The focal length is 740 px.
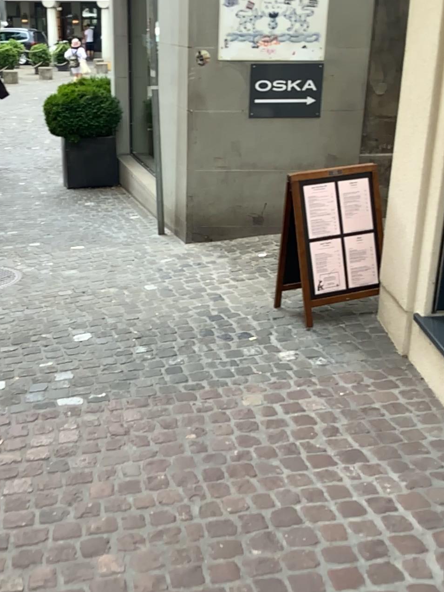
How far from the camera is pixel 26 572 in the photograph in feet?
7.31

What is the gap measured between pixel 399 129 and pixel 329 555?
2237 mm

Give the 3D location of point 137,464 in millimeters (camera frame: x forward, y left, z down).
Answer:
(2827, 322, 643)

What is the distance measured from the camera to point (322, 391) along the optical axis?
3.41 meters

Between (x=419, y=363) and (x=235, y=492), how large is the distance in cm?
132

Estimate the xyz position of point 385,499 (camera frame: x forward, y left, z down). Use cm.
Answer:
(257, -55, 69)

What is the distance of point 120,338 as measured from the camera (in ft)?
13.1

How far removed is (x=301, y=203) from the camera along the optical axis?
4062 mm

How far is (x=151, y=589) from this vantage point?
2154 mm

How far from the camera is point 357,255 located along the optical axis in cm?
423

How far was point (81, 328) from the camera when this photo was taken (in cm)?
415

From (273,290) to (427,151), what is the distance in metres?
1.27

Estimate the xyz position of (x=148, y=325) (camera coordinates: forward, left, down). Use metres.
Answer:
(4.19, 0.42, 0.17)

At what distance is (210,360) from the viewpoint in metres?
3.75

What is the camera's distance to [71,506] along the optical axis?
2.56 meters
